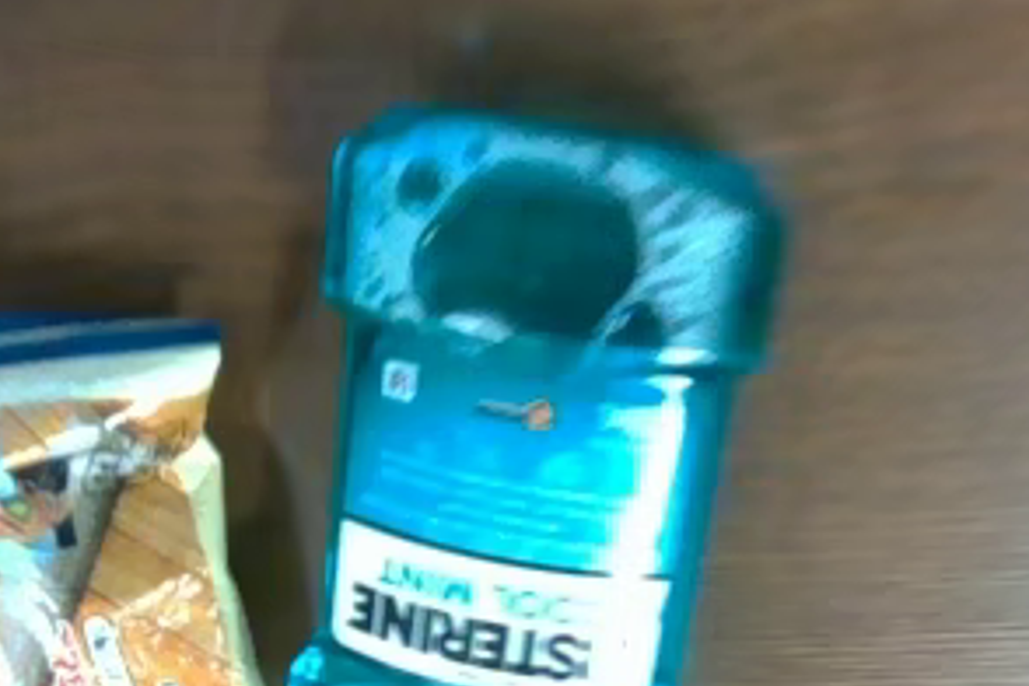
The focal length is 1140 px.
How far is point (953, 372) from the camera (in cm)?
20.7
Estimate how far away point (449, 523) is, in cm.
18.9
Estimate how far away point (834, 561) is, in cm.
22.0
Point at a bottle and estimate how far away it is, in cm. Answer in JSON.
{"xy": [554, 253], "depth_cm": 17.3}
